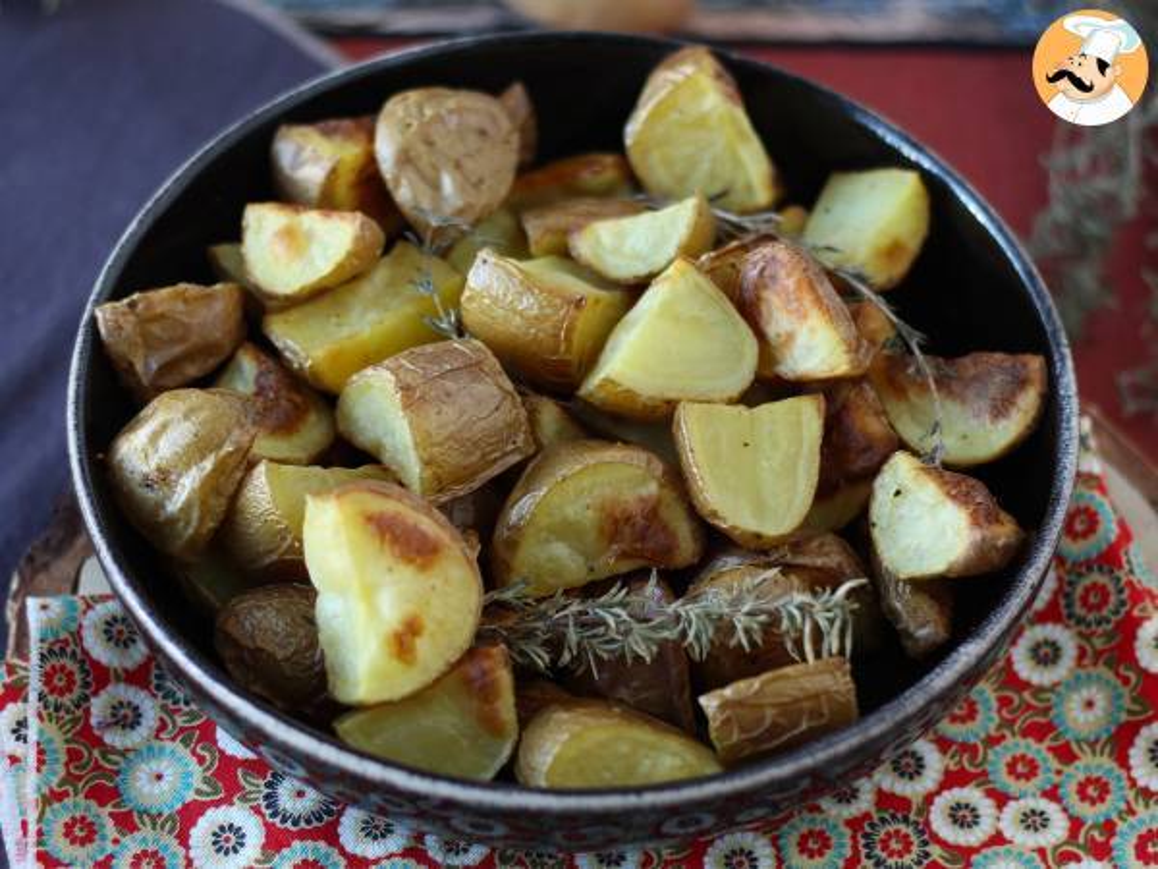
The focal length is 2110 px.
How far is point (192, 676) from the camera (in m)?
0.522
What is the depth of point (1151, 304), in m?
0.824
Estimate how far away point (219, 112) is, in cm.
81.5
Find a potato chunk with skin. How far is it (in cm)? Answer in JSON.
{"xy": [388, 589], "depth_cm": 51.3}
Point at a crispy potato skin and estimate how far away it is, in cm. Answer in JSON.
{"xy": [170, 335], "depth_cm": 58.8}
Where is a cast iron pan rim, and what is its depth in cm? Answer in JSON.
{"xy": [593, 798], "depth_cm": 49.8}
